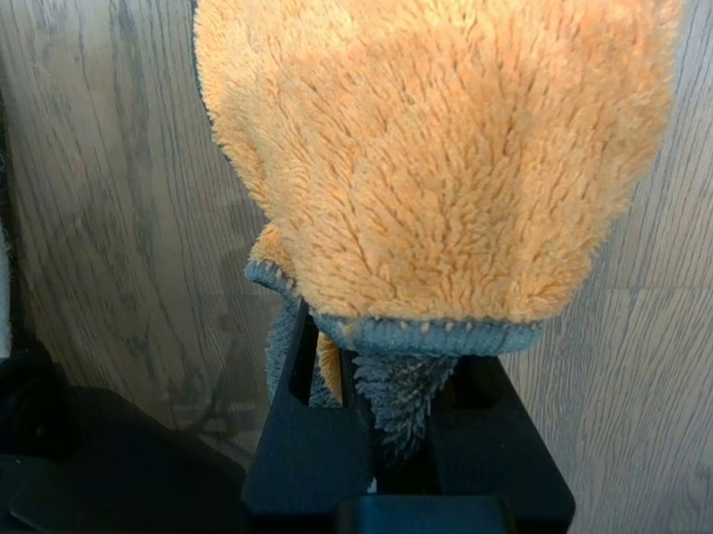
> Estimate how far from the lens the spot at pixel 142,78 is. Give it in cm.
The z-distance from the camera to the spot at pixel 142,78 is 40.8 cm.
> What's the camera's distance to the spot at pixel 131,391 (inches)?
Relative to the camera, the spot at pixel 131,391 sits at a depth of 20.6 in.
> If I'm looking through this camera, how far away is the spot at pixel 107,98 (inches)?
The spot at pixel 107,98 appears at a camera distance of 16.3 in.
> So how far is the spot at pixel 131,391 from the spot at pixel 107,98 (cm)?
The vector from the spot at pixel 131,391 to the spot at pixel 107,98 has a length of 29.3 cm.
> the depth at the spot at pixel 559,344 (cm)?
From the viewpoint of this photo, the spot at pixel 559,344 is 50.7 cm away.
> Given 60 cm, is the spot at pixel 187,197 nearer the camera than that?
yep
